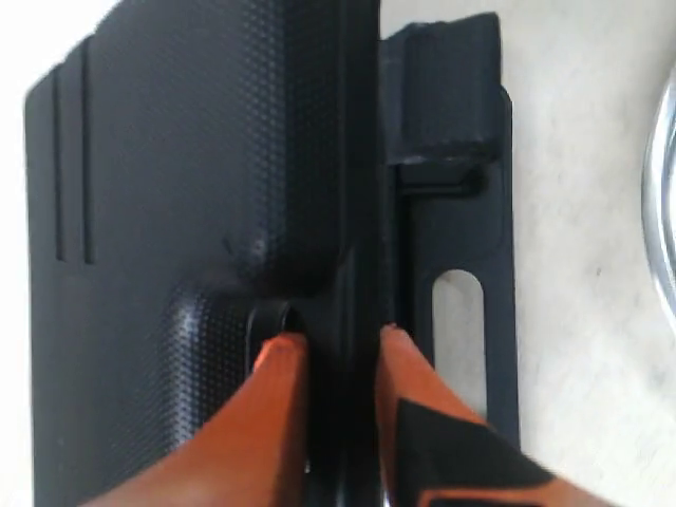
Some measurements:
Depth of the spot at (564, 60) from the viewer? 0.265 m
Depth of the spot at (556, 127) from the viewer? 0.265 m
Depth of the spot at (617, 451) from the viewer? 0.260 m
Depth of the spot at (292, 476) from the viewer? 0.076 m
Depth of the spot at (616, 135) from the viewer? 0.261 m
